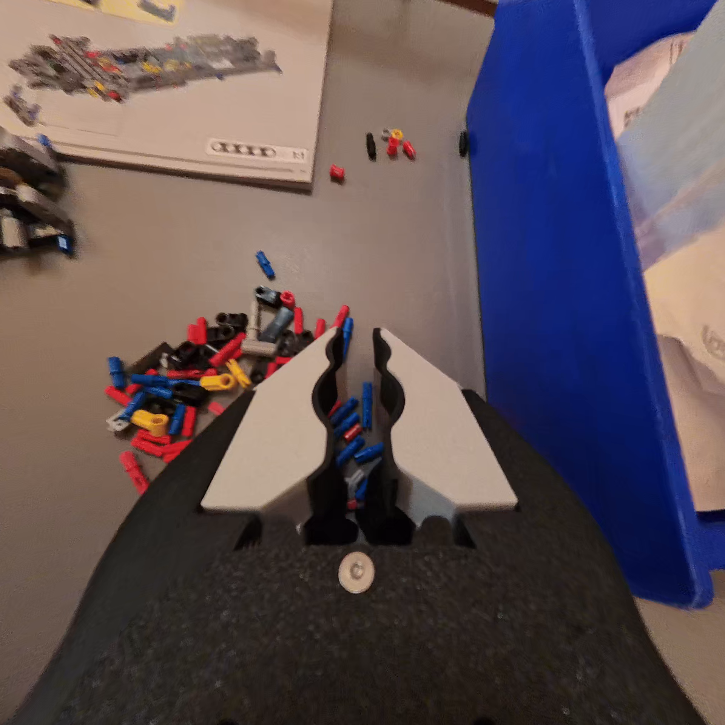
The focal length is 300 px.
camera range to the spot at pixel (24,431) (centimeters): 14.4
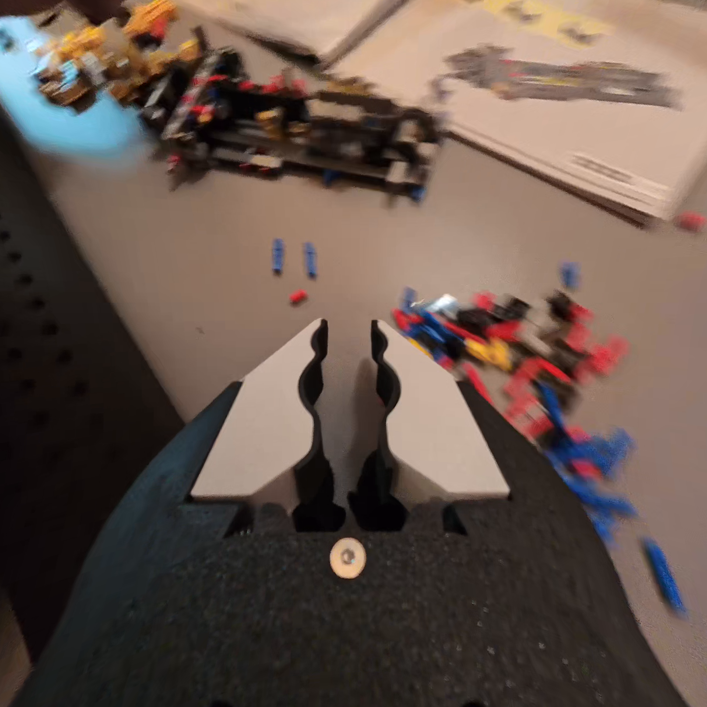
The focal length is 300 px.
camera range to the spot at pixel (588,178) (centimeters): 18.9
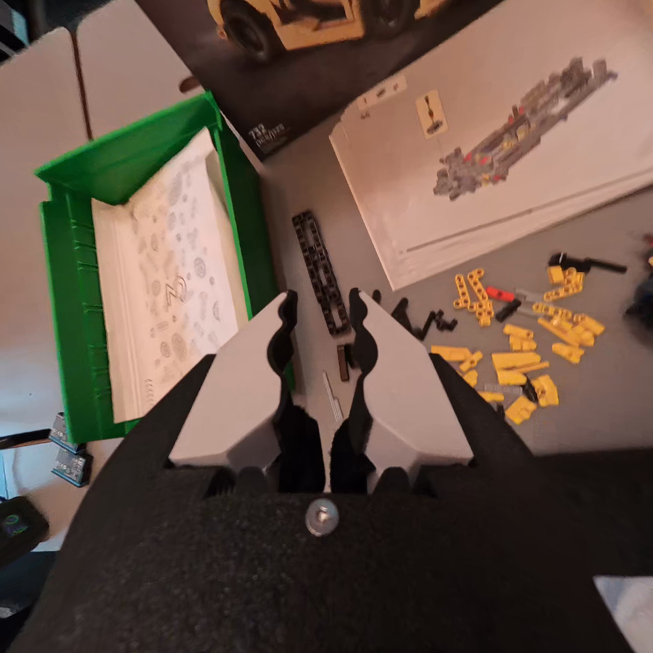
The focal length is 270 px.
camera range to the spot at pixel (370,128) (centimeters): 29.7
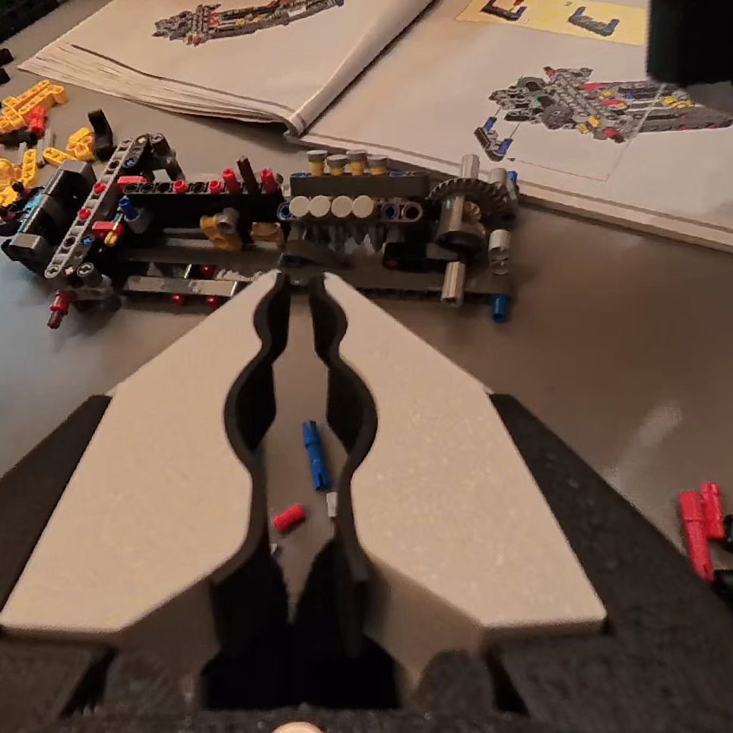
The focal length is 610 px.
camera range to the spot at pixel (410,0) (centimeters): 33.6
